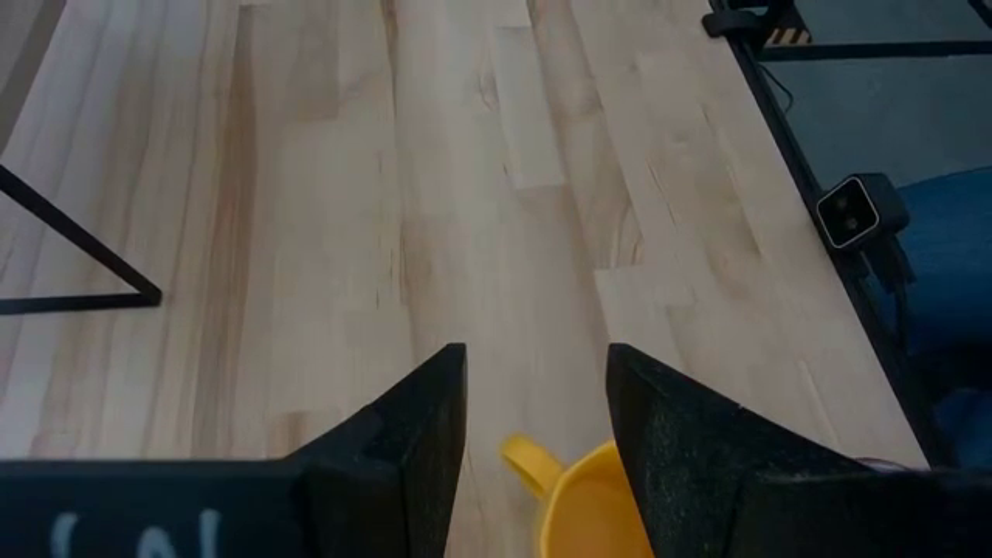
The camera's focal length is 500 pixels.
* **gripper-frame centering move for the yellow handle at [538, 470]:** 1 cm right / 11 cm down
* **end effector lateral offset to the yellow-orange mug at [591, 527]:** 4 cm right
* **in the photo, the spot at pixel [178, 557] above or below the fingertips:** below
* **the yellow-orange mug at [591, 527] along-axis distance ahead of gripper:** 13 cm
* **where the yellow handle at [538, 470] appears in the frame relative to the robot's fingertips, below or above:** below
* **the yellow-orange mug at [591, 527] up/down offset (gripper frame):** 18 cm down
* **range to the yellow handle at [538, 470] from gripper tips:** 15 cm
